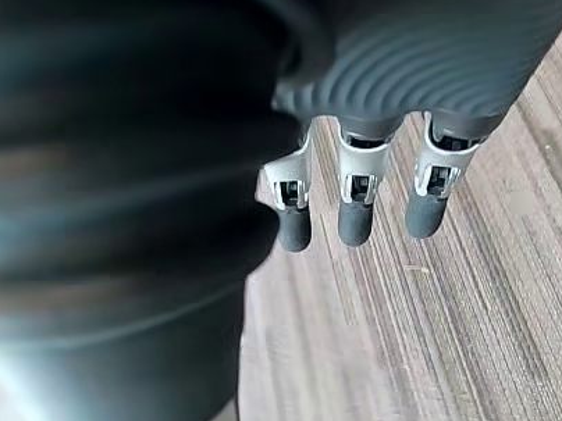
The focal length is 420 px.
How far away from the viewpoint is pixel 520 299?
53.1 cm

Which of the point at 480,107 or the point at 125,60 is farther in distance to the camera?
the point at 480,107

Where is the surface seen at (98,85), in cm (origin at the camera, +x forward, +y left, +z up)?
(4.9, 1.9, 1.3)

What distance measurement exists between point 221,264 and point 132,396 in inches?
0.89

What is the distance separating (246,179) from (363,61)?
0.107 feet

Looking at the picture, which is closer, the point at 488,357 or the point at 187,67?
the point at 187,67

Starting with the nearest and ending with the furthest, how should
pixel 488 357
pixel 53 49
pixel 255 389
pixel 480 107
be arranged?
pixel 53 49 → pixel 480 107 → pixel 488 357 → pixel 255 389

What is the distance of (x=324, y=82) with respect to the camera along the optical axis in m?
0.085

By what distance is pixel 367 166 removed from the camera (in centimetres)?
15.9

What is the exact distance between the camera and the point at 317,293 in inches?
28.63

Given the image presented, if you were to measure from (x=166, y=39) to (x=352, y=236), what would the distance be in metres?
0.149

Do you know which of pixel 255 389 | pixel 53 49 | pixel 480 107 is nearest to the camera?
pixel 53 49

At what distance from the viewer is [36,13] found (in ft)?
0.149

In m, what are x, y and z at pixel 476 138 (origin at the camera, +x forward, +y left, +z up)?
(0.130, -0.061, 0.022)

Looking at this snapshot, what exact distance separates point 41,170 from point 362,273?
666 millimetres

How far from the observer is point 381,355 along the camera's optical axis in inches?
24.37

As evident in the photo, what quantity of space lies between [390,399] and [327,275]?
0.233 meters

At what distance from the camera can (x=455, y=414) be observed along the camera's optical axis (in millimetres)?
527

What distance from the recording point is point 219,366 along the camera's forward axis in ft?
0.219

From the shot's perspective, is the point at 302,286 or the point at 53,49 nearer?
the point at 53,49

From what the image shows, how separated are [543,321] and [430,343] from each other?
152 mm

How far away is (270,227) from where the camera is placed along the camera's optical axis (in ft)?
0.234

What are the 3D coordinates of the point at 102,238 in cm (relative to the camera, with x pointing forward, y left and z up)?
(5.4, 2.2, -0.4)
